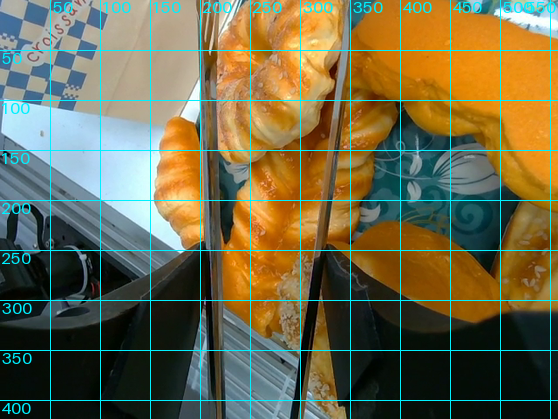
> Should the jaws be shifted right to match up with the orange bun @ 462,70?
Yes.
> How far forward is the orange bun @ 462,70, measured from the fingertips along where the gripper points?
71 mm.
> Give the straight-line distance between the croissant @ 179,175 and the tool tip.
150 mm.
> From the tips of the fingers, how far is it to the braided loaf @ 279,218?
116 mm.
